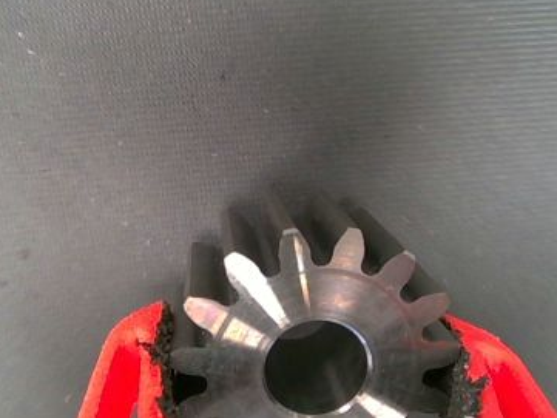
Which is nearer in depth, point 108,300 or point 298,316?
point 298,316
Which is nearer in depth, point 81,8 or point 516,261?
point 81,8
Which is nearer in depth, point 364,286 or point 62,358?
point 364,286
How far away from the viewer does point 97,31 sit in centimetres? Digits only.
10.3
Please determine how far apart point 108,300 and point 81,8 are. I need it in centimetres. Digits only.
5.4
